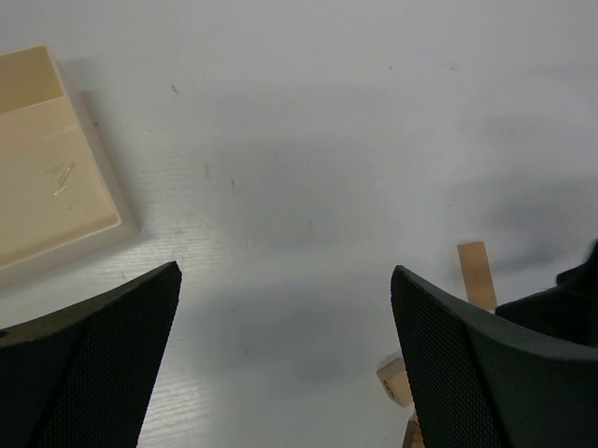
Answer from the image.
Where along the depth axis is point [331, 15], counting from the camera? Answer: Somewhere near 40.9 centimeters.
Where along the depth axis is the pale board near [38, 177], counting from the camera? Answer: Somewhere near 32.0 centimeters.
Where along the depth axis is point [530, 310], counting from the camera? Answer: Somewhere near 26.4 centimeters.
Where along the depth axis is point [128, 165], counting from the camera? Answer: Somewhere near 34.1 centimeters.
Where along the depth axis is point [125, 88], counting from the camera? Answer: Somewhere near 35.0 centimeters.
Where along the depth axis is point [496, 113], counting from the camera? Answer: Somewhere near 43.9 centimeters.
